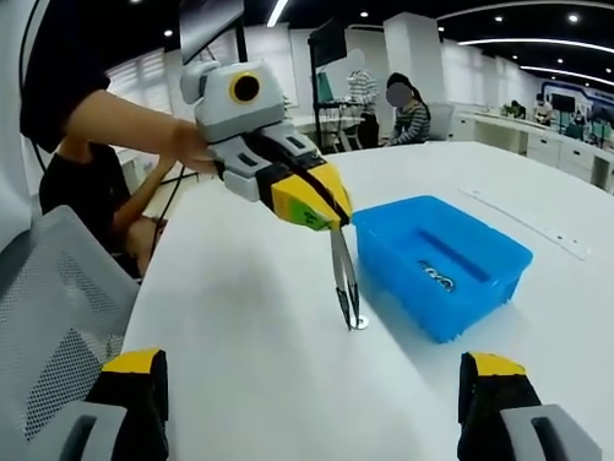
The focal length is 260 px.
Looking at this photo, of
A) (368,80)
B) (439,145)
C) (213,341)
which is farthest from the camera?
(368,80)

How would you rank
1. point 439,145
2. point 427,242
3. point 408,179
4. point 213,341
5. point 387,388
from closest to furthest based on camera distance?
point 387,388 → point 213,341 → point 427,242 → point 408,179 → point 439,145

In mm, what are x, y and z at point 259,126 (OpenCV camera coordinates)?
(-43, -93, 217)

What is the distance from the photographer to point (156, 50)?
3086 mm

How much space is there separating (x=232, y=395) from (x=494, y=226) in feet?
1.299

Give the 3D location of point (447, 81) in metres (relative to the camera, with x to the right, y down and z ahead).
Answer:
(2.640, -2.877, 3.796)

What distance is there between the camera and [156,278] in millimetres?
307

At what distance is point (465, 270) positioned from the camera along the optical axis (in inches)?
9.60

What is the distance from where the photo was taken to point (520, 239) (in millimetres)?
274

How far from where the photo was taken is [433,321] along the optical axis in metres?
0.176

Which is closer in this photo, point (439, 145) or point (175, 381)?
point (175, 381)

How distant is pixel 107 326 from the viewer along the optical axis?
0.243 meters

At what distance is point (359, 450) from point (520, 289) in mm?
224

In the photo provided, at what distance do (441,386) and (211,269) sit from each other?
28.6 cm

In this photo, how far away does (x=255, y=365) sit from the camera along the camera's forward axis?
0.183m

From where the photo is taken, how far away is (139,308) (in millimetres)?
254

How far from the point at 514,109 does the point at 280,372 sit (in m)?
5.521

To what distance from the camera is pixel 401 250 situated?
0.294 meters

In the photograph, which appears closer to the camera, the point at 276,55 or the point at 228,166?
the point at 228,166

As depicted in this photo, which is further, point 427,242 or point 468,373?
point 427,242

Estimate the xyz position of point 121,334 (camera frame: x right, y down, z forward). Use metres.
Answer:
(-0.244, 0.132, 0.254)

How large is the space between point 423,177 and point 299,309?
0.449m

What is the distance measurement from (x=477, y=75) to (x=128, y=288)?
6.283 metres
